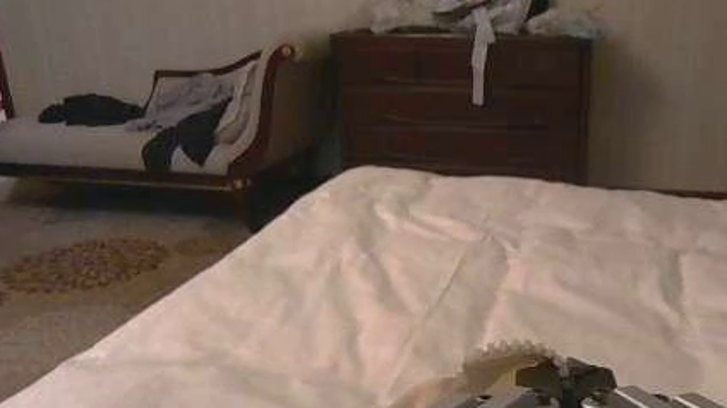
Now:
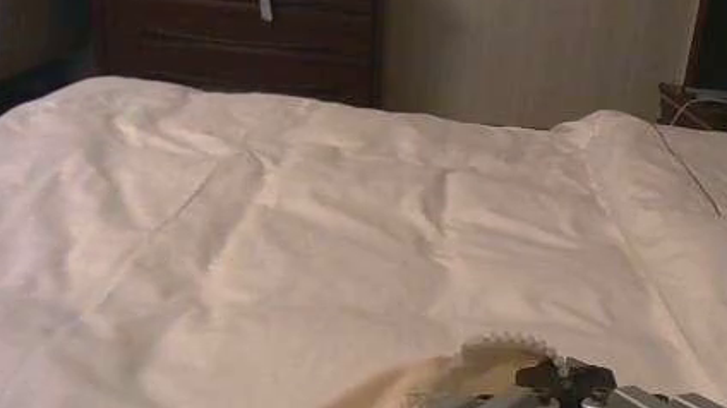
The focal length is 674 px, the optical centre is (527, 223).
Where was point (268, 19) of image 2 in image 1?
[481, 102]
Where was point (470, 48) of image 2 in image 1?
[671, 117]
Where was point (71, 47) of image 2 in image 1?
[320, 135]
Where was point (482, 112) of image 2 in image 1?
[684, 179]
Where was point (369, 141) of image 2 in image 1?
[597, 221]
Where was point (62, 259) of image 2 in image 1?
[355, 342]
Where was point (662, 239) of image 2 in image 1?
out of view
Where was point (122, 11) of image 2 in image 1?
[363, 103]
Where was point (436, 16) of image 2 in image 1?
[637, 87]
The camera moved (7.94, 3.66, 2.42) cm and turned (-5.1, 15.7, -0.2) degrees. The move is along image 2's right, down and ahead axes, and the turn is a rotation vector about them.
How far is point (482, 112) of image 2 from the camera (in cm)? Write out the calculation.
Match in image 1: (684, 179)
Lens distortion: small
Without the rotation = (684, 179) rotated by (5.1, -15.7, 0.2) degrees = (497, 120)
Parallax in x = 497 - 482 = 15 px
Pixels from centre = 497 - 527 = -30 px
Depth = (focal length × move right - pixels from centre × move ahead) / parallax = (674 × 7.94 - (-30) × 2.42) / 15 = (5351.56 - (-72.6)) / 15 = 5424.16 / 15 = 361.6 cm
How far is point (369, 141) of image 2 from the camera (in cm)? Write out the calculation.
Match in image 1: (597, 221)
Lens distortion: small
Without the rotation = (597, 221) rotated by (5.1, -15.7, 0.2) degrees = (411, 160)
Parallax in x = 411 - 369 = 42 px
Pixels from centre = 411 - 527 = -116 px
Depth = (focal length × move right - pixels from centre × move ahead) / parallax = (674 × 7.94 - (-116) × 2.42) / 42 = (5351.56 - (-280.72)) / 42 = 5632.28 / 42 = 134.1 cm
